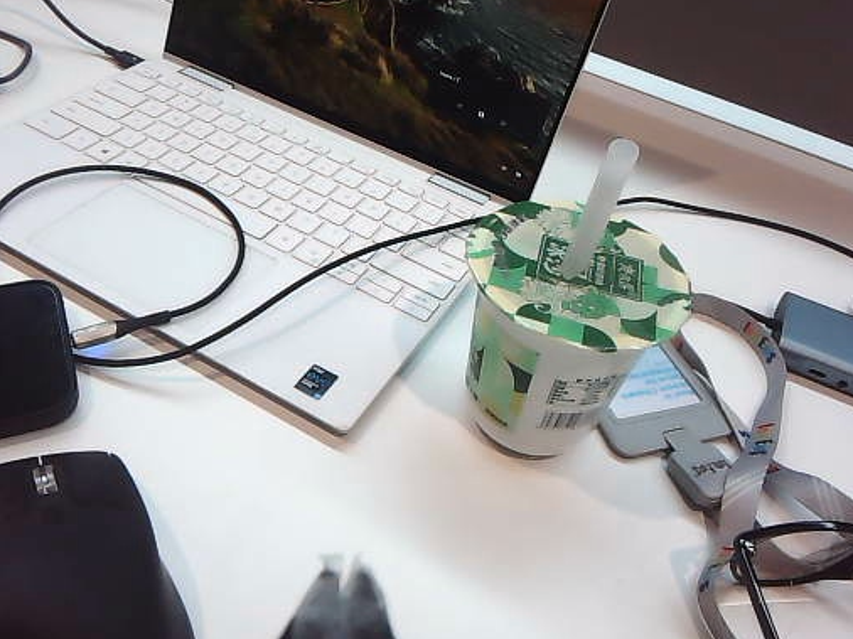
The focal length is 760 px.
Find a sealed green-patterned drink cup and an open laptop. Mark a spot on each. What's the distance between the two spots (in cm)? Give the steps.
Sealed green-patterned drink cup: pixel (562, 332), depth ≈ 28.1 cm
Open laptop: pixel (250, 162), depth ≈ 48.3 cm
Gap in the image plane ≈ 18.2 cm
Depth gap = 48.3 − 28.1 = 20.2 cm
Straight-line distance = √(gap in the image plane² + depth gap²) = √(18.2² + 20.2²) = 27.2 cm
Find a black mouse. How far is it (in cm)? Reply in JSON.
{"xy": [54, 567], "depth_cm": 24.7}
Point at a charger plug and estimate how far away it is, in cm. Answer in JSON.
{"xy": [98, 332], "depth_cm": 35.9}
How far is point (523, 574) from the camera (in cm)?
31.1
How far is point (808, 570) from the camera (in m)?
0.318
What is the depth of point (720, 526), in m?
0.329
